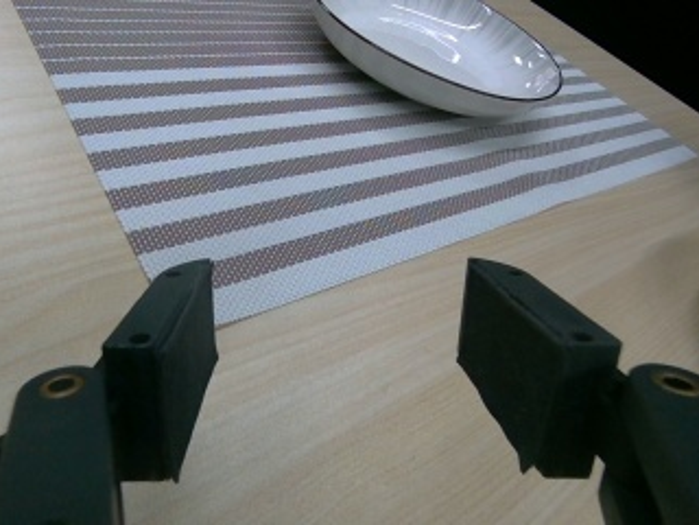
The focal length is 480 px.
Operator: the surface at (654, 230) or the surface at (638, 412) nearer to camera
Robot: The surface at (638, 412)
Operator: Tell me by how much the surface at (315, 327) is farther from the camera than the surface at (237, 460). In cm, please.
Robot: 3.9 centimeters
Operator: Is the surface at (608, 272) farther from the camera than the surface at (636, 482), or is it the other way around?
Robot: The surface at (608, 272)
Operator: Does the surface at (324, 117) sit beyond the 20 centimeters mark from the camera? True or false?
Robot: True
